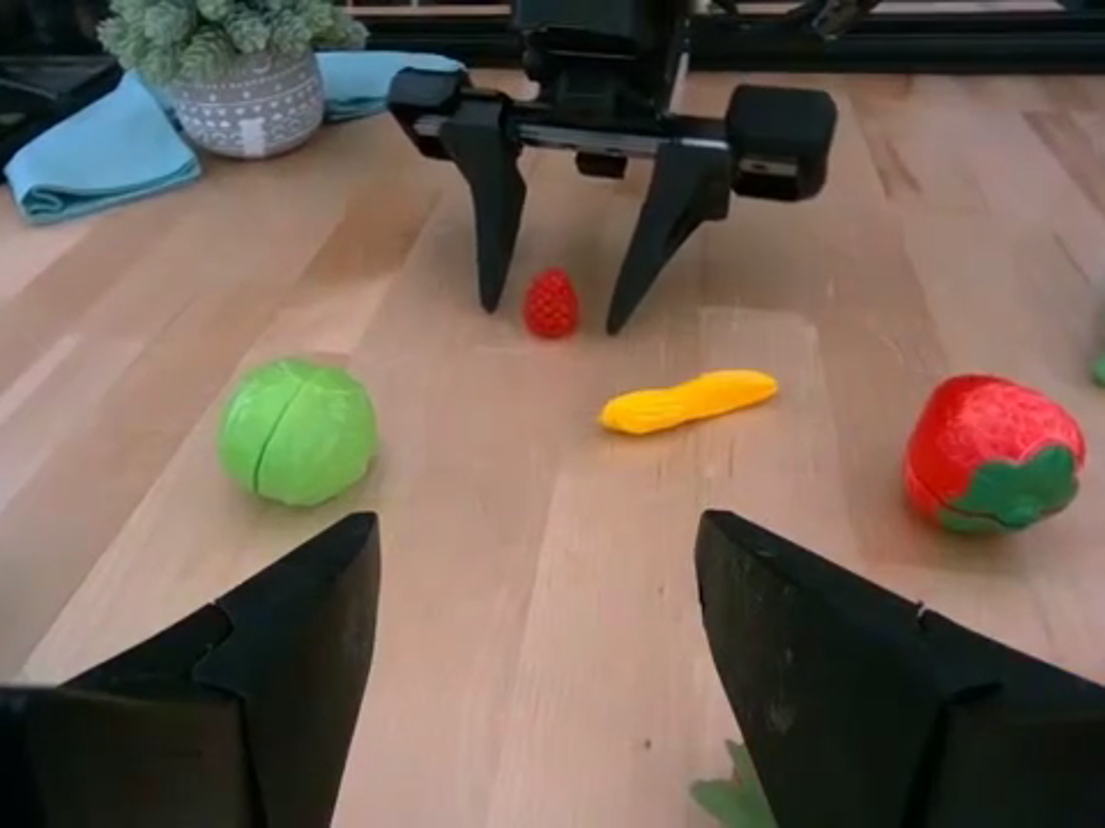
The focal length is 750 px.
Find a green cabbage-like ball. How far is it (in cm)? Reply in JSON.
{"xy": [298, 431], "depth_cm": 23.0}
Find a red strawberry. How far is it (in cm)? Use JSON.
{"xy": [986, 451], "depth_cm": 20.2}
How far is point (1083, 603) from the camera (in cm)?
20.5
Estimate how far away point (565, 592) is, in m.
0.220
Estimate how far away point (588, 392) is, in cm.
28.6
